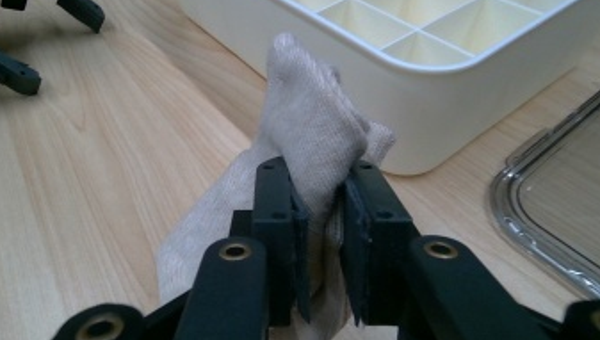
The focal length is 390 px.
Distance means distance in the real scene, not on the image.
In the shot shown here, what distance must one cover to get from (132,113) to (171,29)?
0.112 m

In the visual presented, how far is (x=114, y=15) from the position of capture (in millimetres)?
361

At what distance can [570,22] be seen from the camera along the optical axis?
0.654 ft

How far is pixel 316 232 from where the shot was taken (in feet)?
0.302

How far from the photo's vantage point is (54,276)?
0.611ft

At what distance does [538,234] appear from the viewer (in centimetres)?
18.8

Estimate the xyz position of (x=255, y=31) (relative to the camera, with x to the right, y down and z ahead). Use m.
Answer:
(-0.029, -0.089, 0.244)

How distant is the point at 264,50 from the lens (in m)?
0.250

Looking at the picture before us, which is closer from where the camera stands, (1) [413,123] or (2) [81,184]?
(1) [413,123]

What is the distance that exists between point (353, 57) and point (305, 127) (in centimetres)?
9.5

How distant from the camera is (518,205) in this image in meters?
0.197

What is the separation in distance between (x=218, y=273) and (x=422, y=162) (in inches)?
6.41

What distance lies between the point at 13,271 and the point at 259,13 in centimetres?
19.2

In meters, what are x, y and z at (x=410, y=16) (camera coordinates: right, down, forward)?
(0.085, -0.119, 0.301)

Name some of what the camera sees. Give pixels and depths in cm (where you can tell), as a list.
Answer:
- white compartment box [438,89]: 16.2 cm
- clear lid [588,207]
- beige folded sock [308,139]: 9.2 cm

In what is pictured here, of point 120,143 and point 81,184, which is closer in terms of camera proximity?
point 81,184

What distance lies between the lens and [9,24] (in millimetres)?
364

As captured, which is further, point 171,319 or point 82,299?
point 82,299
